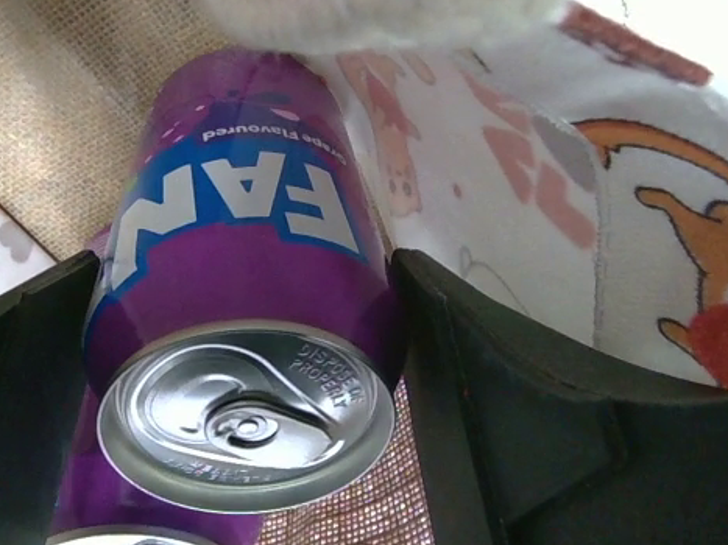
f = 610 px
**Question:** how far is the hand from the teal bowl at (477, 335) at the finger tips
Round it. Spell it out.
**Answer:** not in view

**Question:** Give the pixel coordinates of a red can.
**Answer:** no red can visible

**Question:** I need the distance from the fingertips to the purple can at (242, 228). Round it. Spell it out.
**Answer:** four centimetres

